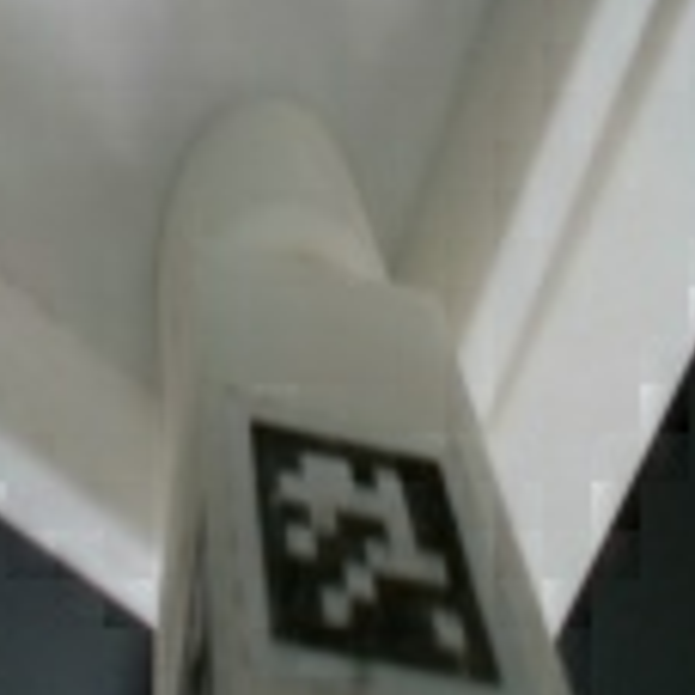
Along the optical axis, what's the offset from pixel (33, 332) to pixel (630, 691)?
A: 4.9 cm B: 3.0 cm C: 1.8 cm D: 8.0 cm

A

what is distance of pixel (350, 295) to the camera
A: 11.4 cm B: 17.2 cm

A

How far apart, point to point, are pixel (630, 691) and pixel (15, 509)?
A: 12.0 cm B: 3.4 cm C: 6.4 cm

A

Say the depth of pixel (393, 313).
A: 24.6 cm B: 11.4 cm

B

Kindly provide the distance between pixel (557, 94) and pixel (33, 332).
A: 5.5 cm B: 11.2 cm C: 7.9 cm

C

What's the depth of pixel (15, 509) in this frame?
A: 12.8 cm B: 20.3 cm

A

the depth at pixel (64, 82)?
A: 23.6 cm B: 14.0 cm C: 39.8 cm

B

